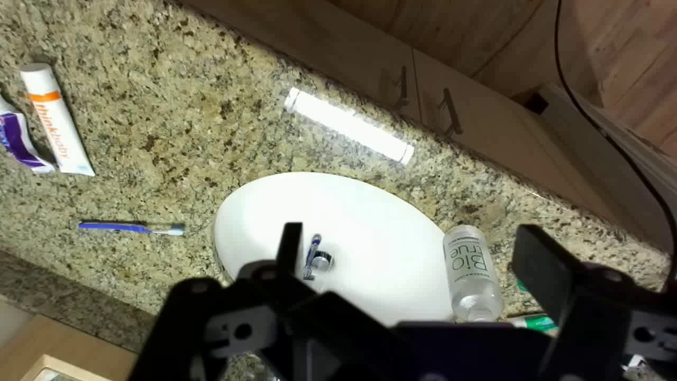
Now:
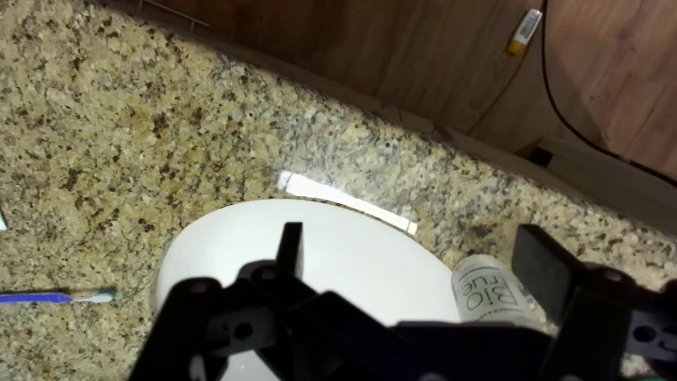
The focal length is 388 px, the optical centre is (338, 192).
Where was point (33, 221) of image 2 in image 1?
[117, 171]
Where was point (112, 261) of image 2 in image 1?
[182, 205]
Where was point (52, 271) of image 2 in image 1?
[132, 208]
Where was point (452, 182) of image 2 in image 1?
[454, 174]
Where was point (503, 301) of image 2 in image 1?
[477, 267]
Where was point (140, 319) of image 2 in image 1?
[203, 247]
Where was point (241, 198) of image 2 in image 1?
[289, 169]
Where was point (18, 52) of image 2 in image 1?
[103, 37]
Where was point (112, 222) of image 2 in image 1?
[183, 177]
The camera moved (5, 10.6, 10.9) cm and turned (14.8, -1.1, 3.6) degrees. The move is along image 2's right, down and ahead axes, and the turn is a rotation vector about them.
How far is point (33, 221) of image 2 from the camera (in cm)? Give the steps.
In image 1: (117, 171)
Lens distortion: small
With the camera's turn undone = (117, 171) rotated by (-14.8, 1.1, -3.6) degrees = (124, 286)
Shift in x = 124 - 33 = 91 px
Pixels from centre = 124 - 338 = -214 px
Depth = (focal length × move right - pixels from centre × move ahead) / shift = (388 × 5 - (-214) × 10.9) / 91 = (1940 - (-2332.6)) / 91 = 4272.6 / 91 = 47.0 cm
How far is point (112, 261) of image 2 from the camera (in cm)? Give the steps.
In image 1: (182, 205)
Lens distortion: small
With the camera's turn undone = (182, 205) rotated by (-14.8, 1.1, -3.6) degrees = (188, 318)
Shift in x = 188 - 112 = 76 px
Pixels from centre = 188 - 338 = -150 px
Depth = (focal length × move right - pixels from centre × move ahead) / shift = (388 × 5 - (-150) × 10.9) / 76 = (1940 - (-1635)) / 76 = 3575 / 76 = 47.0 cm
